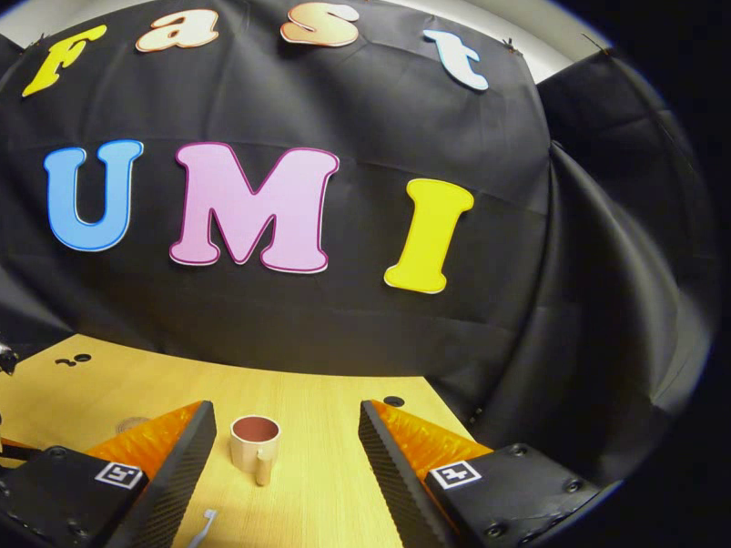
Prompt: what depth is the spot at pixel (77, 401) at
Reply in plain English.
Response: The distance from the camera to the spot at pixel (77, 401) is 0.326m.

Prompt: Give the 3D distance separating the spot at pixel (429, 268) and the spot at pixel (459, 90). Reply in plain English.
Response: Measured in 3D, the distance from the spot at pixel (429, 268) to the spot at pixel (459, 90) is 0.558m.

Prompt: The spot at pixel (429, 268) or the spot at pixel (246, 255): which one is farther away from the camera? Reply in plain English.
Response: Of the two, the spot at pixel (429, 268) and the spot at pixel (246, 255), the farther is the spot at pixel (429, 268).

Prompt: camera distance: the spot at pixel (118, 307) less than the spot at pixel (309, 461)? Write 1 for yes and 0 for no.
Response: 0

